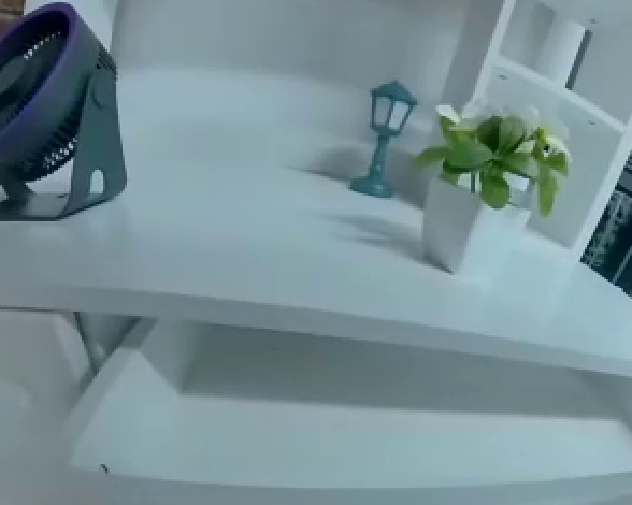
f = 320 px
what is the distance from camera to the spot at column 566, row 84 minus the distance to the spot at column 385, row 338
I need it in cm. Answer: 47.0 centimeters
Work out how far the small blue lantern near column 385, row 136 is from the camera's viewpoint. I need it in cm. Answer: 56.0 centimeters
How far does the spot at column 426, row 254 lie from the point of view of this shot? I need it in cm. Answer: 28.9 centimeters
camera to the spot at column 542, row 261 distance pls
I need it in cm. Answer: 39.1 centimeters
Estimate the real-world distance between the spot at column 469, row 299 and the small blue lantern near column 385, row 136. I need it in cm. Answer: 41.1 centimeters
what is distance of the spot at column 469, row 299 to the camera
I need it in cm. Answer: 21.7 centimeters
